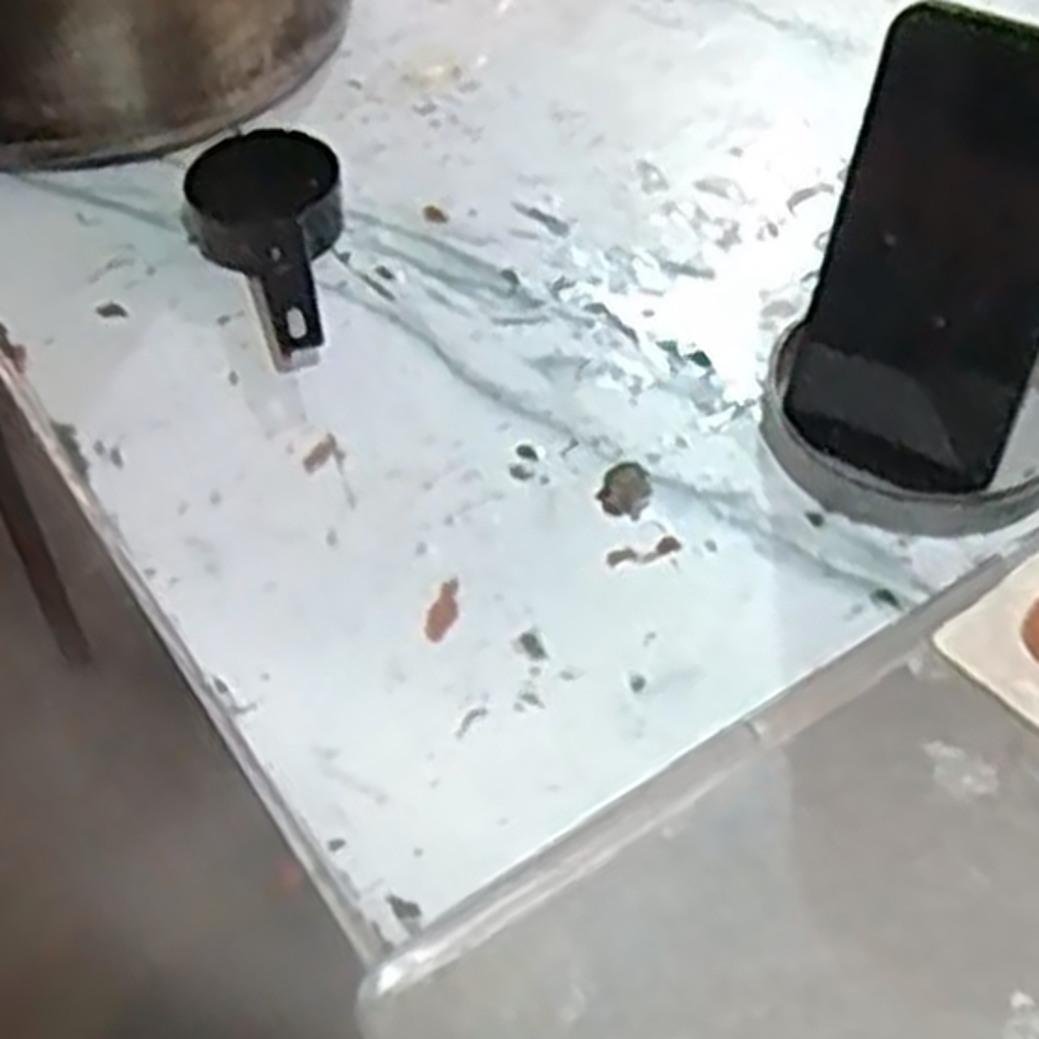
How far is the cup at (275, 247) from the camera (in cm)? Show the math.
Edges: (264, 128), (282, 369)
Physical size ~ 10.9 cm
Size in the image = sqrt((282 - 264)**2 + (369 - 128)**2) = 242 px
Focal length ~ 1500 px
Depth = focal length * physical size / size in the image = 1500 * 10.9 / 242 = 67.6 cm
